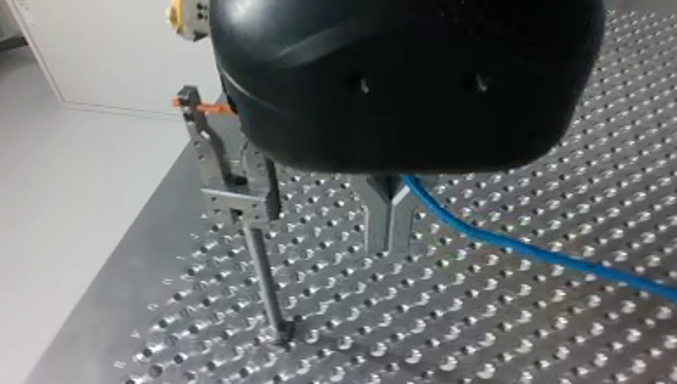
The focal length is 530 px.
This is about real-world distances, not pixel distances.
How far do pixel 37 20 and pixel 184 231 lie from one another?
1.395 metres

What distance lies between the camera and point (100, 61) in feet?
5.006

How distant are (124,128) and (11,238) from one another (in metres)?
0.450

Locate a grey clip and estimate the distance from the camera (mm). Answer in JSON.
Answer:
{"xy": [234, 189], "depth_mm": 228}

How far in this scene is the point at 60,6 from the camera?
55.95 inches

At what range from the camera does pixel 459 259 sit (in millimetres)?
354

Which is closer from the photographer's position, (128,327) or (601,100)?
(128,327)

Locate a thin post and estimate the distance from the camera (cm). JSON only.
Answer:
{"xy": [260, 274], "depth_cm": 27.4}

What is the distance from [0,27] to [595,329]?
2.092m

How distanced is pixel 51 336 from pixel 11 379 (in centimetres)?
10.8

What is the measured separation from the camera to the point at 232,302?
33.4cm

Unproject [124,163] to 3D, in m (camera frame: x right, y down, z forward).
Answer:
(-0.599, -0.080, 1.504)

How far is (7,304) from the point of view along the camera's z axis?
1.187 metres

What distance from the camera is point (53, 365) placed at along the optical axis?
30.8 centimetres

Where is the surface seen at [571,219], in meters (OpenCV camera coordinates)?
(0.163, 0.019, 0.370)

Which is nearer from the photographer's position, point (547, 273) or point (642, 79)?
point (547, 273)

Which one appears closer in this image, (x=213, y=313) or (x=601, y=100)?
(x=213, y=313)

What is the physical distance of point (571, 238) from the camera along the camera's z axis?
14.21 inches

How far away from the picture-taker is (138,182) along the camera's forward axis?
4.738ft
